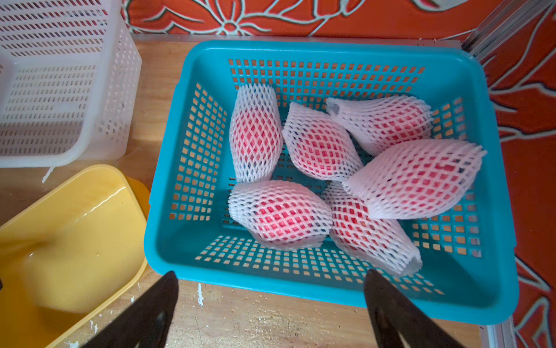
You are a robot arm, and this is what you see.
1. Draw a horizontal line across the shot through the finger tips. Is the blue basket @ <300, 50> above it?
Yes.
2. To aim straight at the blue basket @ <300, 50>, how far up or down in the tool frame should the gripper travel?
On the wrist cam picture, the blue basket @ <300, 50> is away from where the fingers aim, vertically, by 4.1 inches up.
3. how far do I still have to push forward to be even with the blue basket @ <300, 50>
The fingertips would draw even with the blue basket @ <300, 50> after a forward move of 8.4 inches.
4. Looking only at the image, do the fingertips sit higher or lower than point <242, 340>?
In the image, the fingertips appear higher than point <242, 340>.
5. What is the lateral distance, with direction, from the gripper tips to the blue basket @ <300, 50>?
The lateral move that lines the hand up with the blue basket @ <300, 50> is 1.3 inches to the right.
